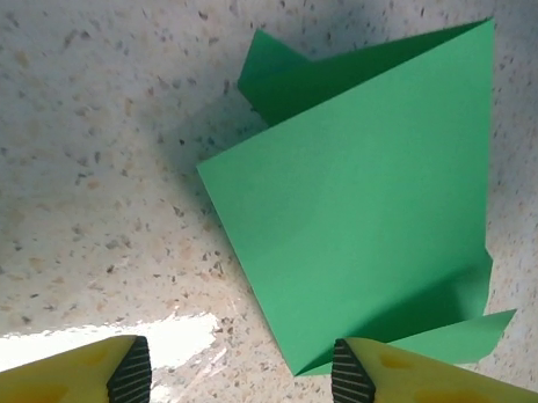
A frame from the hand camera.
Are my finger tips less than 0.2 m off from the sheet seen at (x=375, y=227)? yes
